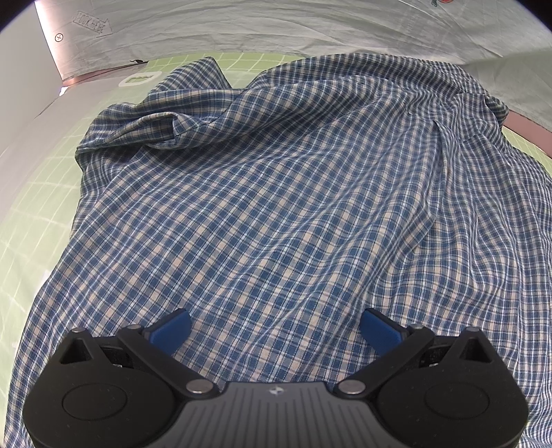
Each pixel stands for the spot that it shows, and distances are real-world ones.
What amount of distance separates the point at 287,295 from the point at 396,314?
0.067 meters

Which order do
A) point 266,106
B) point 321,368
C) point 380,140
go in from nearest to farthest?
point 321,368, point 266,106, point 380,140

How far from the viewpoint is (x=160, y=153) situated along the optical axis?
184mm

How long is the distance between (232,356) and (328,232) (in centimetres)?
9.4

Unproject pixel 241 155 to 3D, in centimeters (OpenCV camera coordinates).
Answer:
(-2.7, -7.6, 19.5)

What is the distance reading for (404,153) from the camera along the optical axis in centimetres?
18.9

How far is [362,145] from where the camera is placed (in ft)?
0.663

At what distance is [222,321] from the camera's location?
0.450ft

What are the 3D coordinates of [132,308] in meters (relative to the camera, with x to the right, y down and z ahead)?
(-0.085, 0.035, 0.135)

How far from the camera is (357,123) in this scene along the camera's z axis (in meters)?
0.203

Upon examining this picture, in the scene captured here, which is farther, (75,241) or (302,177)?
(302,177)

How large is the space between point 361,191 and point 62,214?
0.928 feet

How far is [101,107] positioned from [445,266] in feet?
1.633

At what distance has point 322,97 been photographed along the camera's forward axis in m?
0.187

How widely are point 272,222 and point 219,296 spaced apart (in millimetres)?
60

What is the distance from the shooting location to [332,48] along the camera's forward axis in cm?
33.2

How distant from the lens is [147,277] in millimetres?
143

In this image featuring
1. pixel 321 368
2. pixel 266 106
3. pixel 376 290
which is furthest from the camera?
pixel 266 106

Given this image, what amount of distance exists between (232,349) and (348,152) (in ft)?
0.570

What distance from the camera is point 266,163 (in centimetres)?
18.9

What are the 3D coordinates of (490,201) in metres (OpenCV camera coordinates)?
(0.200, -0.045, 0.174)

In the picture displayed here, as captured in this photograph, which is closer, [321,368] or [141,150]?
[321,368]
